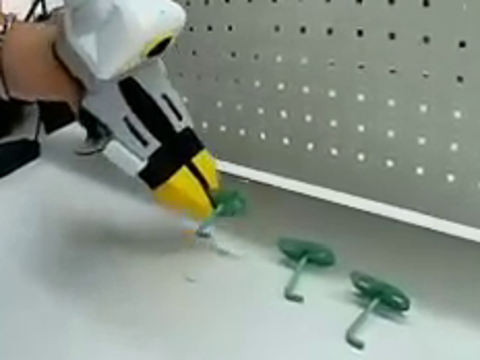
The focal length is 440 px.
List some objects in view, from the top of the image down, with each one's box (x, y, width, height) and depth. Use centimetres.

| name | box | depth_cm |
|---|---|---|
| green metal hook | [194, 190, 52, 48] | 33.1 |
| green metal hook | [277, 238, 58, 64] | 32.0 |
| green metal hook | [346, 271, 66, 79] | 27.2 |

